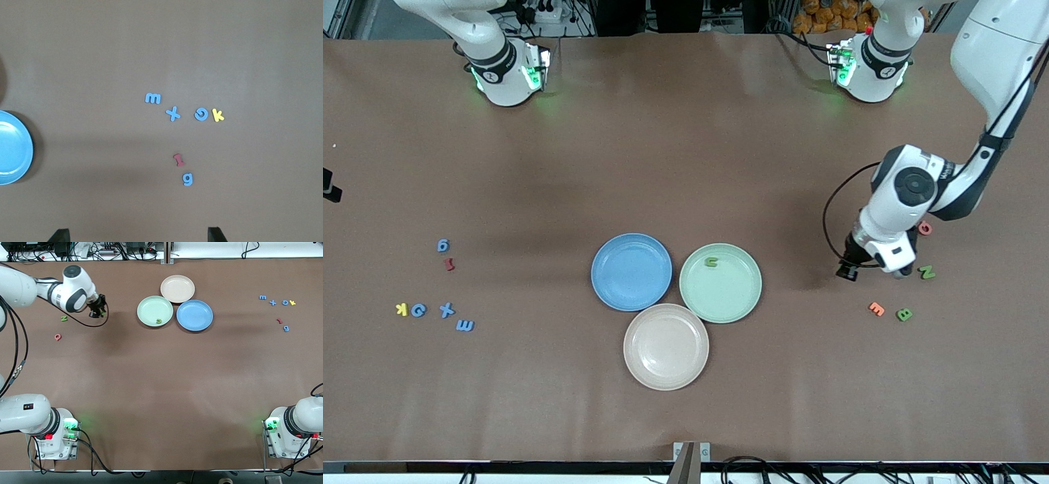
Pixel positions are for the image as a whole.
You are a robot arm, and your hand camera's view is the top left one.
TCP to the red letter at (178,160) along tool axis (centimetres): 43.9
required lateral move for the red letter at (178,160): right
